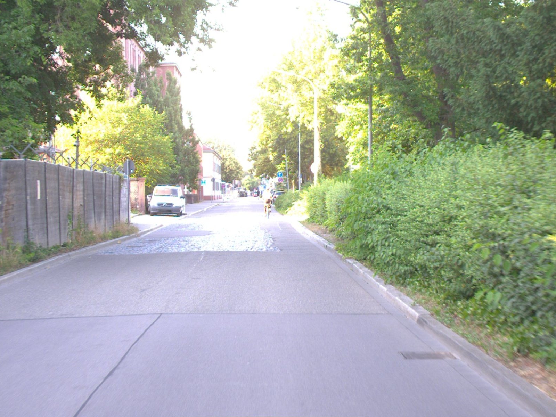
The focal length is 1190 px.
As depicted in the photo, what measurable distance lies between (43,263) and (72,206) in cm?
558

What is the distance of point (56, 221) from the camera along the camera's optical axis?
2811cm

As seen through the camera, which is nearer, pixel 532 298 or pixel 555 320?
pixel 555 320

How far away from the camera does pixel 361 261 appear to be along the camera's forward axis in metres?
24.2

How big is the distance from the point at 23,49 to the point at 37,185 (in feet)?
11.4

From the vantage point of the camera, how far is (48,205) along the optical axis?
88.8 feet

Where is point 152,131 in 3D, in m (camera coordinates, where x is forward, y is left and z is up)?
(76.21, 8.04, 4.90)

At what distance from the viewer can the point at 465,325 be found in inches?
522

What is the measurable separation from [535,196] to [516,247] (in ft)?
1.83

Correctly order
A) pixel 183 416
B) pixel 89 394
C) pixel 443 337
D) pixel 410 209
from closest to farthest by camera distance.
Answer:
pixel 183 416
pixel 89 394
pixel 443 337
pixel 410 209

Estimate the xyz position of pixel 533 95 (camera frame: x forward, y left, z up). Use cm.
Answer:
(1668, -357, 157)

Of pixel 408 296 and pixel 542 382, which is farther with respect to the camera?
pixel 408 296

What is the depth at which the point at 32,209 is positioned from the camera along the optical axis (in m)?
25.4

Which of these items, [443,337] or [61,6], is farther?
[61,6]

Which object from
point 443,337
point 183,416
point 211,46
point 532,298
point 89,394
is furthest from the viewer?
point 211,46

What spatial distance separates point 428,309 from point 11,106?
12.3 metres

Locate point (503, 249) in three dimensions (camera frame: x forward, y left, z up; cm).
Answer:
(1015, -192, -35)

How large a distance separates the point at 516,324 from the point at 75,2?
15.9 m

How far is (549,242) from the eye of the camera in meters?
9.92

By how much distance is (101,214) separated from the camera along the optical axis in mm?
37187

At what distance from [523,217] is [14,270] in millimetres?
13983

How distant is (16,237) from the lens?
23985mm

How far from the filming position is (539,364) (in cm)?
986
